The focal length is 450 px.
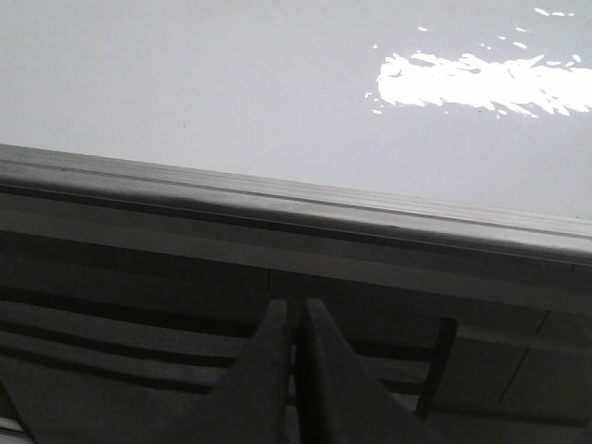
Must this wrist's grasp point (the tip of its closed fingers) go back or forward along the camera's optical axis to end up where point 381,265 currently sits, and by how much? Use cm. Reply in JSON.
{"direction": "forward", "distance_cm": 13.4}

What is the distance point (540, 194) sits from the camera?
0.771ft

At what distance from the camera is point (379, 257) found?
24.6 cm

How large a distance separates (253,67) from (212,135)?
0.046 meters

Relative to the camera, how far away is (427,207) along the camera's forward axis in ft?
0.777

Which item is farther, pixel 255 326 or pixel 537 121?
pixel 255 326

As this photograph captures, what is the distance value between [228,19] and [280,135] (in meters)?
0.077

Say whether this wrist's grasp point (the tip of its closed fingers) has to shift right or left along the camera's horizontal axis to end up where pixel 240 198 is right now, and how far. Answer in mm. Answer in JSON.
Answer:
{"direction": "left", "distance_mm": 29}

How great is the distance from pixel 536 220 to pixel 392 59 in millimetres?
114

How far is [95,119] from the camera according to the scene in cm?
26.2

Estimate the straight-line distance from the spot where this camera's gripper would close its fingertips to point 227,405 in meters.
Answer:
0.048

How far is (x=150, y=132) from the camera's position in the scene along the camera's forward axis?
0.847ft

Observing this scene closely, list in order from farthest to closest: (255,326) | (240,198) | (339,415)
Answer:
(255,326) > (240,198) > (339,415)

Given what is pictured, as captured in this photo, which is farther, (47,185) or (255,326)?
(255,326)

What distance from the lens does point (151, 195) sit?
0.241 m

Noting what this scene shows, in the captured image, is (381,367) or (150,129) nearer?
(150,129)

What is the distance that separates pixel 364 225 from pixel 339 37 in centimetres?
10.9

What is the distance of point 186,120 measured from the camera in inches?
10.15

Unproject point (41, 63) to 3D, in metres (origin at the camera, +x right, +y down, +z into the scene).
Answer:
(-0.150, -0.083, 0.271)

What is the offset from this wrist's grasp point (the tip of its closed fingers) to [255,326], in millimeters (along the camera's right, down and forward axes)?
(-32, 64, 244)

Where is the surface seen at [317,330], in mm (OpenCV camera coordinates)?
(4, 26, 95)

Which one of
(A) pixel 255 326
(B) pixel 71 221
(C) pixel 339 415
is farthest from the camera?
(A) pixel 255 326

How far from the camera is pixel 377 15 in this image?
26.0 centimetres

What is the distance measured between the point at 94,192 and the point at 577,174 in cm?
25.0

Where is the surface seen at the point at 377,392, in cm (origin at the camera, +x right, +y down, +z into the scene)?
(1.3, 3.1, 7.5)

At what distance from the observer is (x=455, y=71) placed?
0.250 meters
